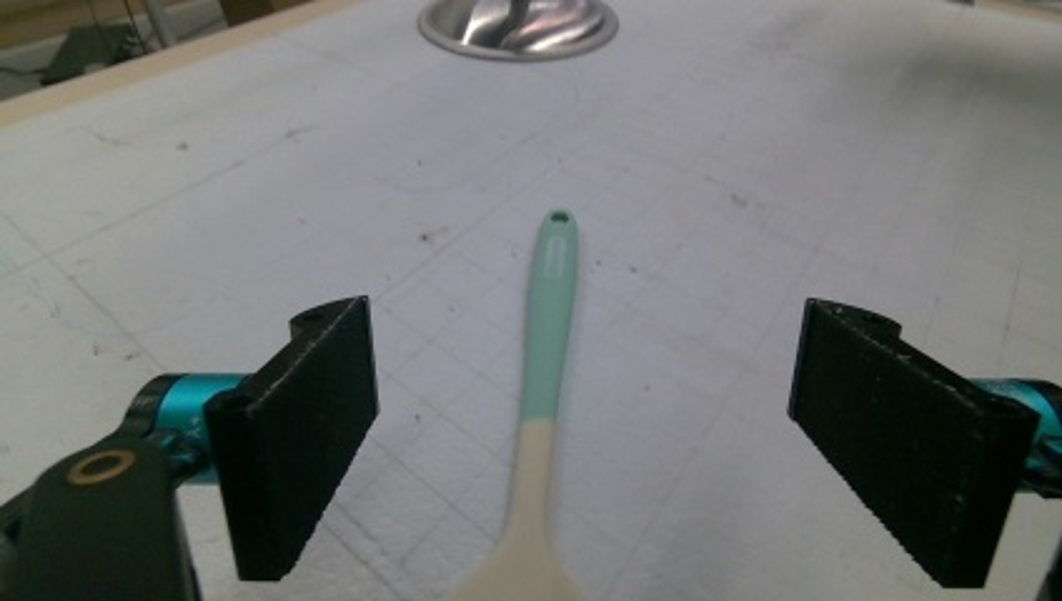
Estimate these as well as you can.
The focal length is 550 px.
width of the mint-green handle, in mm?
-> 16 mm
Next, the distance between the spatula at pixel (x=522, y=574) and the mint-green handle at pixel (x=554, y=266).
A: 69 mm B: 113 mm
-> B
